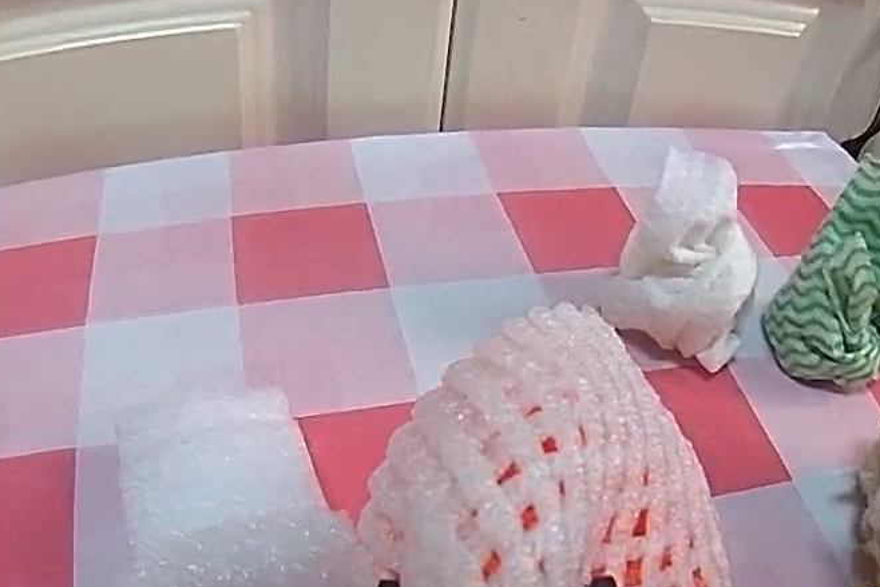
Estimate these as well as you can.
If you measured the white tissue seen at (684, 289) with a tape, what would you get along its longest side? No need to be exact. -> 6 centimetres
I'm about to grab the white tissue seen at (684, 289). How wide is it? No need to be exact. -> 4 centimetres
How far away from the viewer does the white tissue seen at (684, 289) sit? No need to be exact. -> 27 centimetres
